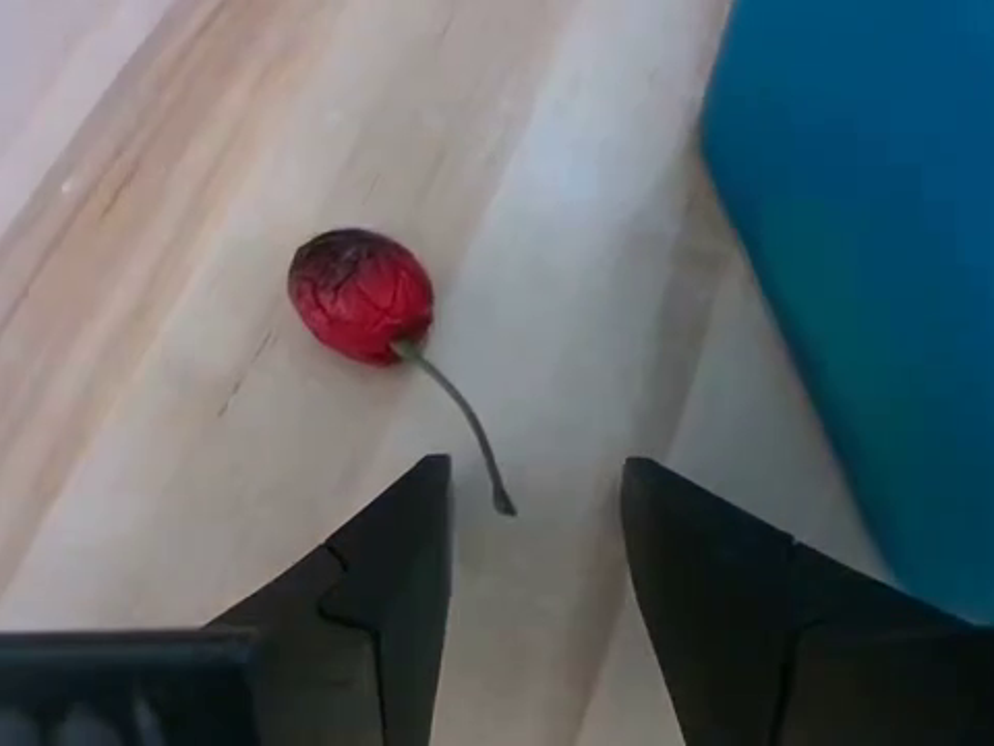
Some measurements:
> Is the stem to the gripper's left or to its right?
With respect to the fingers, the stem is located on the left.
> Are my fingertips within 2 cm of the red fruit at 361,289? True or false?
false
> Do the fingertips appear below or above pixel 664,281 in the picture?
In the picture, the fingertips are below pixel 664,281.
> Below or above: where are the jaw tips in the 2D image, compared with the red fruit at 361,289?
In the 2D image, the jaw tips are below the red fruit at 361,289.
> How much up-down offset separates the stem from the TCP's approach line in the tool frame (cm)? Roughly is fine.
In the tool frame, the stem's up/down displacement from the approach line is 2 cm up.
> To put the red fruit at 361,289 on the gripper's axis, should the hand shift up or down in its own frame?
To aim directly at the red fruit at 361,289, the end effector must shift, in its own frame, up.
